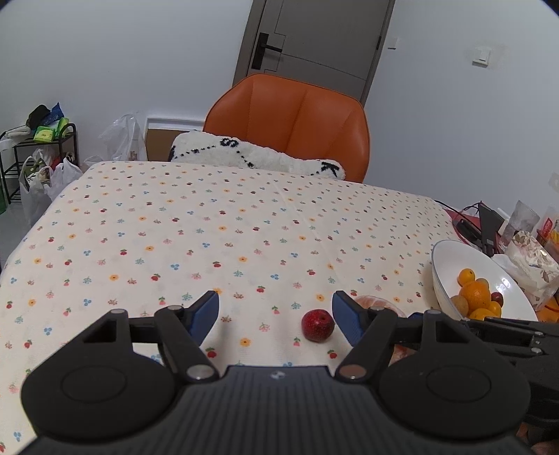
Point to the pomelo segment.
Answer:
[378, 301]

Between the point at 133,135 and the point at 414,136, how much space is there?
59.15 inches

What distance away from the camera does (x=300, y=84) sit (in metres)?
0.718

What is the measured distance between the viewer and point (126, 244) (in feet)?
0.707

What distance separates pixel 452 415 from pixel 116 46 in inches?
69.53

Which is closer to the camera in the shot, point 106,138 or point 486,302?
point 486,302

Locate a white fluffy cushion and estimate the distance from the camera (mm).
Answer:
(254, 157), 653 mm

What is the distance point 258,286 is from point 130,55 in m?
1.596

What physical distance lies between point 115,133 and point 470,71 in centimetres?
177.5

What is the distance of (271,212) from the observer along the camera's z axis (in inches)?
12.69

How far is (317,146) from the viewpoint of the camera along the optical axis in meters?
0.712

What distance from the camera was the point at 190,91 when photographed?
4.306 feet

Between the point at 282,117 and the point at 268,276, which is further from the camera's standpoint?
the point at 282,117

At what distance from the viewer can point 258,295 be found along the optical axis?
0.210 metres

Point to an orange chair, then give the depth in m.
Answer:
(289, 122), 0.726 m

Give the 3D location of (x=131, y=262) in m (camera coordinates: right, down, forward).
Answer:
(-0.127, 0.025, 0.201)

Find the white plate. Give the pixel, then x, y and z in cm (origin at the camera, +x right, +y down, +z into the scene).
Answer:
(444, 263), at (21.0, 3.7, 27.7)

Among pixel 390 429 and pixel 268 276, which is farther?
pixel 268 276

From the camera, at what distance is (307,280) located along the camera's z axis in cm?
23.7

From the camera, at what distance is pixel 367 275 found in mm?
262

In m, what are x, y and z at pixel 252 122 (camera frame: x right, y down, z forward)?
(-0.074, -0.325, 0.714)
